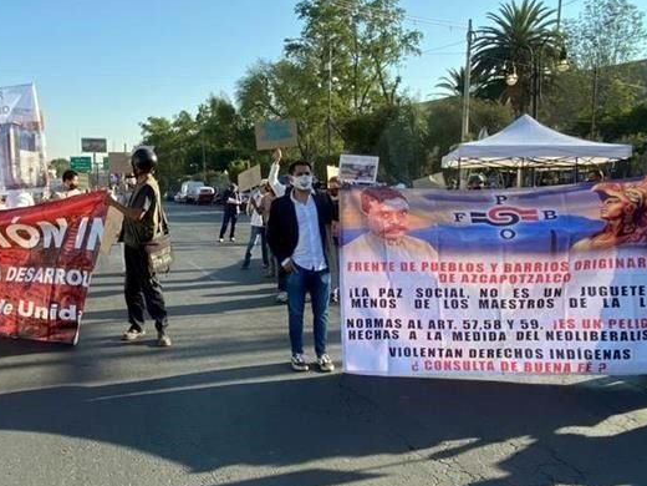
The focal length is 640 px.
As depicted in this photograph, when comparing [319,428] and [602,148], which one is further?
[602,148]

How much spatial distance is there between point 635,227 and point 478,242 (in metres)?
1.24

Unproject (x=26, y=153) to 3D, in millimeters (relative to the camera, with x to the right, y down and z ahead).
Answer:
(-3884, -1167, 8068)

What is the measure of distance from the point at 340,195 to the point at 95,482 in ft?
9.80

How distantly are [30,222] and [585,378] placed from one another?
5.59 m

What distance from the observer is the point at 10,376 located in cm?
541

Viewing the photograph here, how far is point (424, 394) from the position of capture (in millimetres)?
5317

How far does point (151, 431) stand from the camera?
4318 mm

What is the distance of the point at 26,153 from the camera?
8.07 m

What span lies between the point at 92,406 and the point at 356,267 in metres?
2.37

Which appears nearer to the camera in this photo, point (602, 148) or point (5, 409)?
point (5, 409)

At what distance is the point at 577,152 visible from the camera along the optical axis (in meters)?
16.0

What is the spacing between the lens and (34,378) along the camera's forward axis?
5387 mm

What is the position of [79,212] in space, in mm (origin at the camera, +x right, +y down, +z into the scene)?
(-2555, -320, 6496)

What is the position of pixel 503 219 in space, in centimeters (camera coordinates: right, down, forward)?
(145, -19, 540)

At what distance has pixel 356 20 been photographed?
51.1 meters

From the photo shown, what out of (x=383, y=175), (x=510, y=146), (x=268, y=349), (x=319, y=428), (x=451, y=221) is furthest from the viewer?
(x=383, y=175)

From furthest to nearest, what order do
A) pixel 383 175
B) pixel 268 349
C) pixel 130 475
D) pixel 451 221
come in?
1. pixel 383 175
2. pixel 268 349
3. pixel 451 221
4. pixel 130 475

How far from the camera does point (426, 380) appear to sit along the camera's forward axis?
5.66 meters

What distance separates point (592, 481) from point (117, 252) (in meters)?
13.8

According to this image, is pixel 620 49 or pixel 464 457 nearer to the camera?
pixel 464 457

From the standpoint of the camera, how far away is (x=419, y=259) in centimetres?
544

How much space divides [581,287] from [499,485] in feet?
7.14
